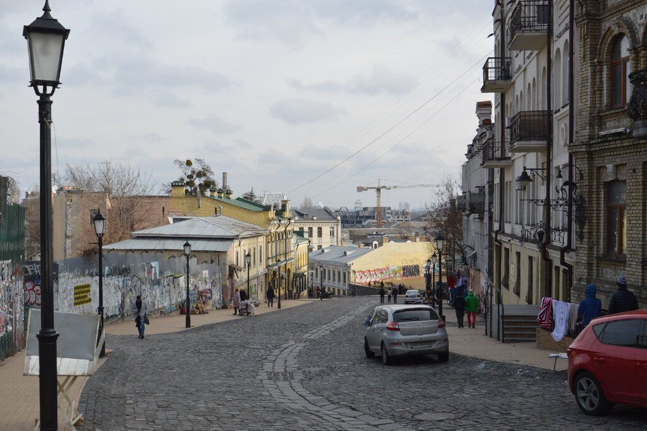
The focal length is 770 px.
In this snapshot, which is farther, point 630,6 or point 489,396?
point 630,6

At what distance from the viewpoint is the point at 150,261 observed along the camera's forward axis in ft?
127

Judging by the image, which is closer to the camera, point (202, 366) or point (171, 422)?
point (171, 422)

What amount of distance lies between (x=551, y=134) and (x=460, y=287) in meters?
11.7

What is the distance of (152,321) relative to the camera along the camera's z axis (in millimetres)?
33905

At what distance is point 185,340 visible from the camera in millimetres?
25608

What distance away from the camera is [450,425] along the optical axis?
36.7 feet

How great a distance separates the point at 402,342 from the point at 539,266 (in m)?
9.24

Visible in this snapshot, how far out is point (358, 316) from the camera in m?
38.2

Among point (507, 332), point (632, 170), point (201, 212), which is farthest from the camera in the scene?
point (201, 212)

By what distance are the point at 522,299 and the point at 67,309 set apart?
16.9 m

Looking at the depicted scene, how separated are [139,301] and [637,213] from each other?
53.3 feet

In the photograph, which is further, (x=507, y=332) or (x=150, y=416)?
(x=507, y=332)

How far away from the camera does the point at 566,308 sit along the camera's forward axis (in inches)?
714

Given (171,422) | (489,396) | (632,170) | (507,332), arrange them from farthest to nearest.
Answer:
(507,332) → (632,170) → (489,396) → (171,422)

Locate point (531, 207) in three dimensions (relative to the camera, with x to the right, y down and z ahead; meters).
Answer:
(7.28, -0.29, 27.14)

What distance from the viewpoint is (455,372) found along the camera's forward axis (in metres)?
16.8

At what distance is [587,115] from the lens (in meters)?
19.2

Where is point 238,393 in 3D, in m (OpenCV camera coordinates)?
(-1.63, 3.39, 14.63)

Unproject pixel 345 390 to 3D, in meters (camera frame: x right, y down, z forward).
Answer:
(0.43, 3.41, 15.03)

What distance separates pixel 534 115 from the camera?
78.6ft

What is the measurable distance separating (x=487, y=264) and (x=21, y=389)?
2859 centimetres

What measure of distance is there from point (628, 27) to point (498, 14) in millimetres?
18664
